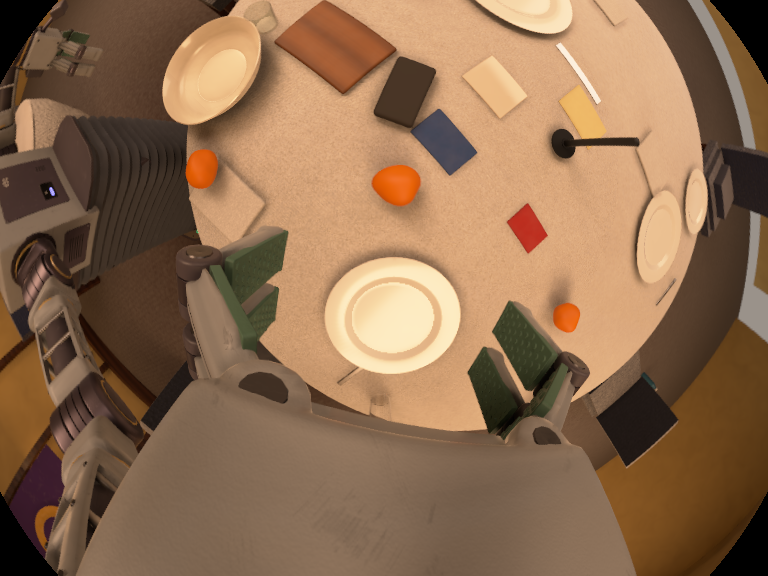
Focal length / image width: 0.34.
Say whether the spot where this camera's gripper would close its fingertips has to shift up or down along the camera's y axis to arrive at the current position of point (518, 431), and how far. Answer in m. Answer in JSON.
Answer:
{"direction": "down", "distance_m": 0.018}

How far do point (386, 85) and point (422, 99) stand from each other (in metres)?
0.07

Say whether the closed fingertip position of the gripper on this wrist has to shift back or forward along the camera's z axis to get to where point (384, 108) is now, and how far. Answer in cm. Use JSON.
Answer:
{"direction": "forward", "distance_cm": 27.7}

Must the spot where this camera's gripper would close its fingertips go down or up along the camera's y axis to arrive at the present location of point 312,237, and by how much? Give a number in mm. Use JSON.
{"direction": "up", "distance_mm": 119}

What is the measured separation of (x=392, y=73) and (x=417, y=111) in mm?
92

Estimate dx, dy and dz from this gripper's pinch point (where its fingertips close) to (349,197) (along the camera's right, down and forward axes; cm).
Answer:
(-7.2, -19.3, 37.4)

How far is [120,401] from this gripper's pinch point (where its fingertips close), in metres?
0.34

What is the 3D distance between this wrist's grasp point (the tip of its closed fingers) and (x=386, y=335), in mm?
515

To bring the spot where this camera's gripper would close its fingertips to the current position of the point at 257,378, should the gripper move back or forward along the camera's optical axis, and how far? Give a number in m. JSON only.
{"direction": "back", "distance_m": 0.092}

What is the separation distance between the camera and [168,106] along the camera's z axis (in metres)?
0.33

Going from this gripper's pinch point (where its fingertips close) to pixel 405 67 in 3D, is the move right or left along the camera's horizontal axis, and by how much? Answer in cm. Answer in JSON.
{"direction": "right", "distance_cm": 3.8}

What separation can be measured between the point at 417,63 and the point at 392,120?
0.13 m

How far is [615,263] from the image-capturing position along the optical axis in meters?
0.56

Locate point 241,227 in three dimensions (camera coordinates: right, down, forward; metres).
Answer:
(-0.315, -0.134, 0.510)

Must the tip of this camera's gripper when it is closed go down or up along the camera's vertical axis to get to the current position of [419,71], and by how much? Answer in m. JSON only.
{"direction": "up", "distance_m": 0.418}

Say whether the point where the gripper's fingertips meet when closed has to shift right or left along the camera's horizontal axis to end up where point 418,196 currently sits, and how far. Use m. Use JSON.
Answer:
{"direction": "right", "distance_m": 0.067}

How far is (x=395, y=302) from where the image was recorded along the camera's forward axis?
0.59 m

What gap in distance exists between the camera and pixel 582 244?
53.6cm

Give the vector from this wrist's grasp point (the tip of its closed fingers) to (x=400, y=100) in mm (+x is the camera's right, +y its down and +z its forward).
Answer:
(28, -358, 269)

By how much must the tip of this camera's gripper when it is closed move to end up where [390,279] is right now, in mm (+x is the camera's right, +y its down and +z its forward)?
(11, -30, 436)
